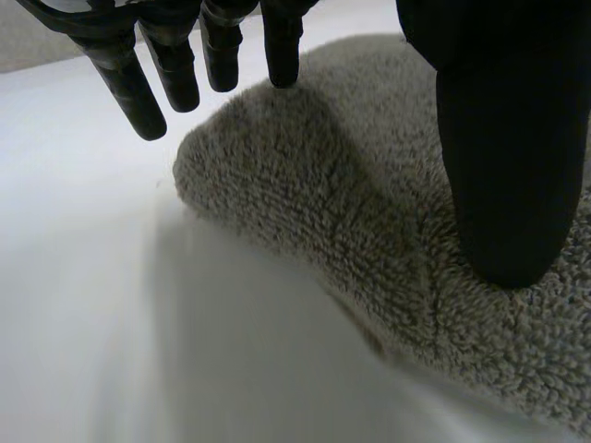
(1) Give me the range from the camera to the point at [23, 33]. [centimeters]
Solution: 58.0 cm
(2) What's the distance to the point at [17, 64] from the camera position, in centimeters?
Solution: 60.1 cm
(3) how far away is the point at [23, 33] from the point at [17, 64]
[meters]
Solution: 0.052 m
